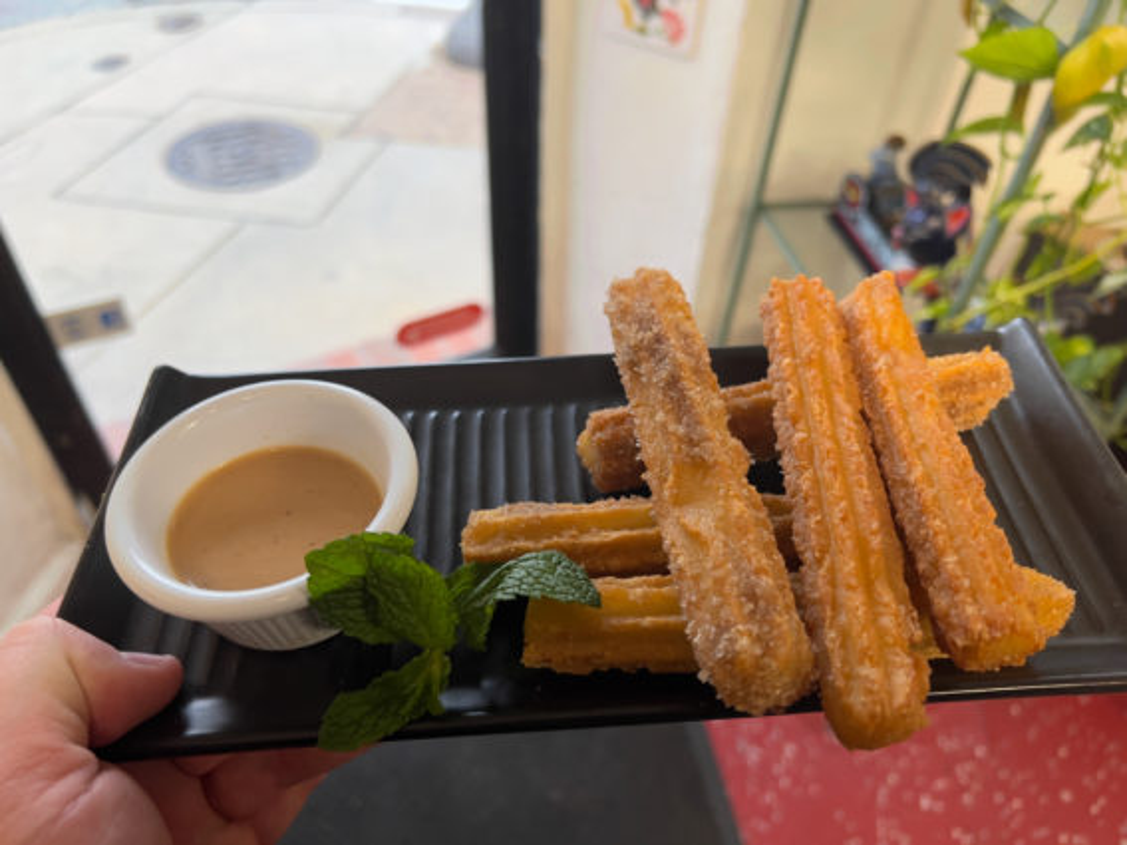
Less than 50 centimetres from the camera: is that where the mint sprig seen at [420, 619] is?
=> yes
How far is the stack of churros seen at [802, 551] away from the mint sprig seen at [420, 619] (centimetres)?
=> Straight line: 8.4 centimetres.
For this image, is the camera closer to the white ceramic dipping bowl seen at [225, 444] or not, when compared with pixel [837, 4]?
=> yes
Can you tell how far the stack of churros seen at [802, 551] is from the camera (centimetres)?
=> Approximately 23.4 centimetres.
